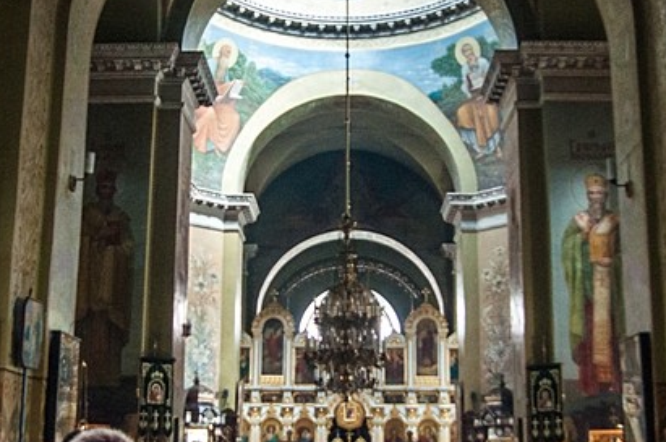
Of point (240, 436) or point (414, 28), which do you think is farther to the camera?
point (240, 436)

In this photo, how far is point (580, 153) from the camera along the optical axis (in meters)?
13.3

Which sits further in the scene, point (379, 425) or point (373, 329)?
point (379, 425)

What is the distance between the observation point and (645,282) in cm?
914

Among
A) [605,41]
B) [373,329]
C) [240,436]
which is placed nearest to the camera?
[605,41]

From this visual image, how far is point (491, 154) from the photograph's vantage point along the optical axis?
2528cm

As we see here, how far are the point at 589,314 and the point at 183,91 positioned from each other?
6439 mm

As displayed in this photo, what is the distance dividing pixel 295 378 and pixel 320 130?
1040cm

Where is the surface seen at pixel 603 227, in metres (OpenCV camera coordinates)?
(3.31, 0.08, 12.31)

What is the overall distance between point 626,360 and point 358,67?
17459 millimetres

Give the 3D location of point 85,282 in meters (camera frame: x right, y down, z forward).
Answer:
(-3.25, 0.81, 13.32)

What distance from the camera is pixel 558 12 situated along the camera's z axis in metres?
13.6

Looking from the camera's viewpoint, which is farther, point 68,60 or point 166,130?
point 166,130

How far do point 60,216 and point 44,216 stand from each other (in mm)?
218

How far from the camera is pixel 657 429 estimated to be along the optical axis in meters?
8.92

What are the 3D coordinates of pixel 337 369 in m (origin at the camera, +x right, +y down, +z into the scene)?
(0.11, 3.31, 22.42)

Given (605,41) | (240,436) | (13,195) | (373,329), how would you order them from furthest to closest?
(240,436)
(373,329)
(605,41)
(13,195)

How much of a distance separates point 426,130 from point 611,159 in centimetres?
1404

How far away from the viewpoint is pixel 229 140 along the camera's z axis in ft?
85.6

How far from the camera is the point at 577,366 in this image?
483 inches

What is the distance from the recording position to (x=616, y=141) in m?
10.3

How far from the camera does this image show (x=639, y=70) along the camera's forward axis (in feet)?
31.3

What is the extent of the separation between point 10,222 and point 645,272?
566 cm
